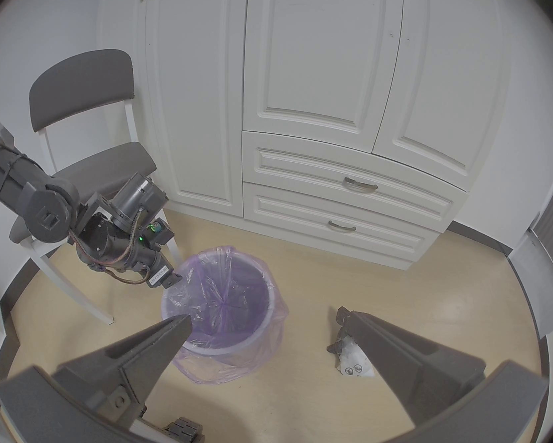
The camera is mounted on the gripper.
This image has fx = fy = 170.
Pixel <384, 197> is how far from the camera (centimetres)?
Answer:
51.7 cm.
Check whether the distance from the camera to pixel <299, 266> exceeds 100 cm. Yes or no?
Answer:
No.
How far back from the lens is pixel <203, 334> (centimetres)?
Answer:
25.4 cm.
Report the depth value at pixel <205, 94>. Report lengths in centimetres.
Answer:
45.3 cm.
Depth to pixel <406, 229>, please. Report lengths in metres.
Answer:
0.564 m.
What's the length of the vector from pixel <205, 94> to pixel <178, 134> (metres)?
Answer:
0.195 m.
